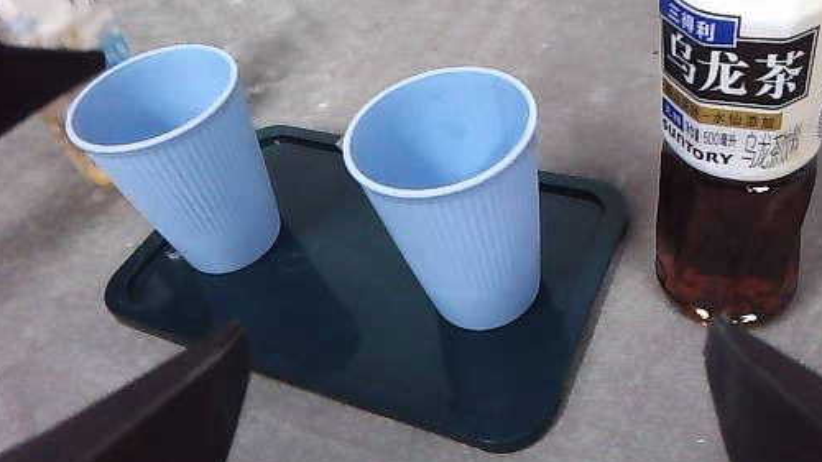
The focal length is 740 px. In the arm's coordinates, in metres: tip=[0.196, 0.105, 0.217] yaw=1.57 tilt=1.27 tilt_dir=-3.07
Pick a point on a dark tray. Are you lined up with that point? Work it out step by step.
Dark tray: pixel (337, 316)
Going straight down, the gripper lands: below the image
Offset right in the image: about -0.113 m
Offset up in the image: about 0.169 m
Image right, in the arm's axes = (cos(yaw), sin(yaw)) = (cos(1.57), sin(1.57)) = (0.001, 1.000)
Image up, in the arm's axes = (-sin(yaw), cos(yaw)) = (-1.000, 0.001)
Move = offset right * image right + offset up * image up = -0.113 * (0.001, 1.000) + 0.169 * (-1.000, 0.001) = (-0.169, -0.113) m
New position = tip + move = (0.196, 0.105) + (-0.169, -0.113) = (0.027, -0.008) m
Distance to move = sqrt((-0.169)^2 + (-0.113)^2) = 0.203 m
Lined up (within 0.02 m)? 0.203 >= 0.02, so no
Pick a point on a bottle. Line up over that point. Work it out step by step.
Bottle: pixel (753, 4)
Going straight down, the gripper lands: below the image
Offset right in the image: about 0.079 m
Offset up in the image: about 0.124 m
Image right, in the arm's axes = (cos(yaw), sin(yaw)) = (cos(1.57), sin(1.57)) = (0.001, 1.000)
Image up, in the arm's axes = (-sin(yaw), cos(yaw)) = (-1.000, 0.001)
Move = offset right * image right + offset up * image up = 0.079 * (0.001, 1.000) + 0.124 * (-1.000, 0.001) = (-0.124, 0.079) m
New position = tip + move = (0.196, 0.105) + (-0.124, 0.079) = (0.072, 0.184) m
Distance to move = sqrt((-0.124)^2 + 0.079^2) = 0.147 m
Lined up already (within 0.02 m)? 0.147 >= 0.02, so no
